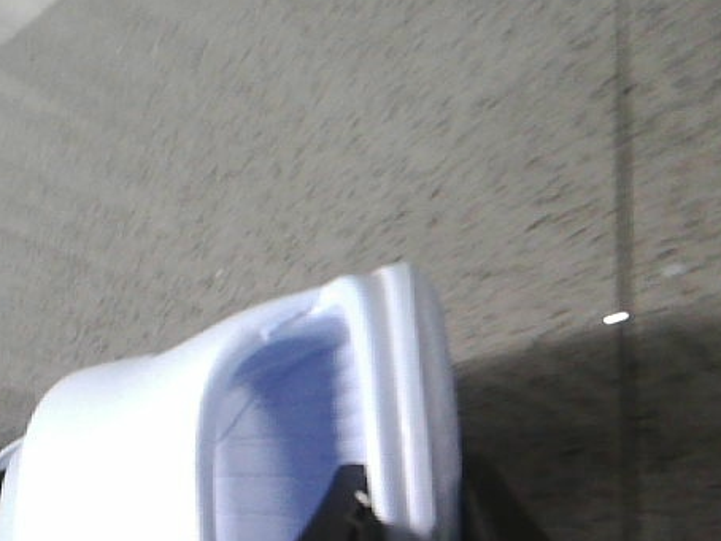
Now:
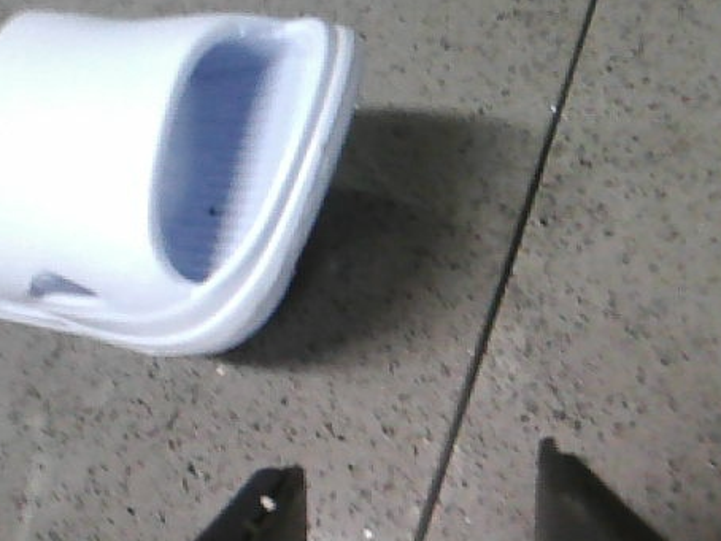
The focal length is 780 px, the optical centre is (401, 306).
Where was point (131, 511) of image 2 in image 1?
out of view
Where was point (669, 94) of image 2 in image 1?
out of view
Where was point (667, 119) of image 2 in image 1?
out of view
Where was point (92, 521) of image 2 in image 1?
out of view
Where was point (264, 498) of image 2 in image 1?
on the gripper
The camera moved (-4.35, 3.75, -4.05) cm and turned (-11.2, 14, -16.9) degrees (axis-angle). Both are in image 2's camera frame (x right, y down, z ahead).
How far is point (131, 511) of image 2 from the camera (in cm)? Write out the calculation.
Same point in image 1: out of view, so can't triangulate
Depth: about 27.3 cm
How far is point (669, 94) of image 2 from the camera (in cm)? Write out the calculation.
Same point in image 1: out of view, so can't triangulate
Depth: about 25.9 cm
